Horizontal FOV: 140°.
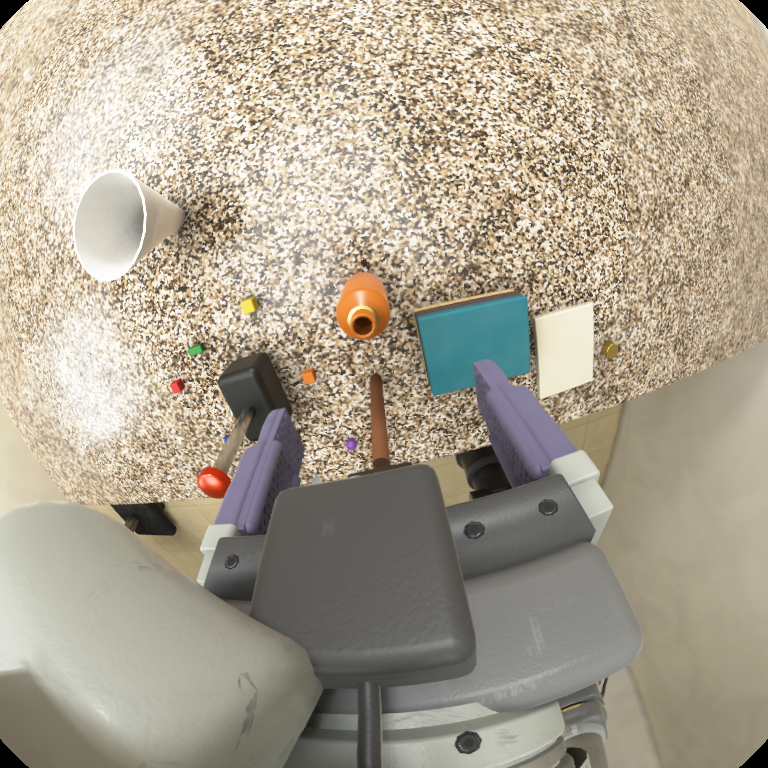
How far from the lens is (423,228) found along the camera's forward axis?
0.322 m

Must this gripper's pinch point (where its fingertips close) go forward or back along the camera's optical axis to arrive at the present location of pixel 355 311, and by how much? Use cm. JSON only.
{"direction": "forward", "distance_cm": 9.2}

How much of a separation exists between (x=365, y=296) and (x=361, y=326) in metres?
0.055

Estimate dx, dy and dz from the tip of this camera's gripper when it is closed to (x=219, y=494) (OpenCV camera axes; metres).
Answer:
(-0.146, 0.086, 0.085)

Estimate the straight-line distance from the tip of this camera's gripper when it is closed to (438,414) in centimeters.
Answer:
29.7

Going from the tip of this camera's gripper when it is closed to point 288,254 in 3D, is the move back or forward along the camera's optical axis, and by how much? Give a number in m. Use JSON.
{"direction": "forward", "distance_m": 0.169}

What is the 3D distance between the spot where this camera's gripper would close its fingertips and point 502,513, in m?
0.100

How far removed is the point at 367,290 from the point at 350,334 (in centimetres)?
4.2

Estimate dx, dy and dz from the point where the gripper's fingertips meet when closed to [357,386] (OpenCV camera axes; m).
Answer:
(-0.035, -0.009, 0.256)

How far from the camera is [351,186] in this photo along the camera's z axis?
29.5 centimetres

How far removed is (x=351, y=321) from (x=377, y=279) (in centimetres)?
10.8

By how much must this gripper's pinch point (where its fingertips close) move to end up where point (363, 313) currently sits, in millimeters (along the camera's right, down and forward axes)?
(-15, -67, 80)

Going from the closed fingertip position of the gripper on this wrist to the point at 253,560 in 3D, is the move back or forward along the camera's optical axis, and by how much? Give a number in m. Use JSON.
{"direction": "back", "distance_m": 0.092}

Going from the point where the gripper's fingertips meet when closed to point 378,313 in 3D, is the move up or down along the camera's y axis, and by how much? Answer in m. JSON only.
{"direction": "up", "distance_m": 0.072}

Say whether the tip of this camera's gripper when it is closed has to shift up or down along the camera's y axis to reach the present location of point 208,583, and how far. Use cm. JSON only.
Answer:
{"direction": "down", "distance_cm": 3.9}

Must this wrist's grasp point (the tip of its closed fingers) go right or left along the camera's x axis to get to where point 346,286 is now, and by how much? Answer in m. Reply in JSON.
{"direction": "left", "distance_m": 0.037}

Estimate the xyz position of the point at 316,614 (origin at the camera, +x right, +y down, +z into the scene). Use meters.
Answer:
(-0.009, 0.030, 0.033)

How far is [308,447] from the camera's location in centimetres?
46.0

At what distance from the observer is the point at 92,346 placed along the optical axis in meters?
0.353

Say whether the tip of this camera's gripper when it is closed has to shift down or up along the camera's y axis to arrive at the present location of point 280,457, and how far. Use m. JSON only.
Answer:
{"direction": "down", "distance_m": 0.020}
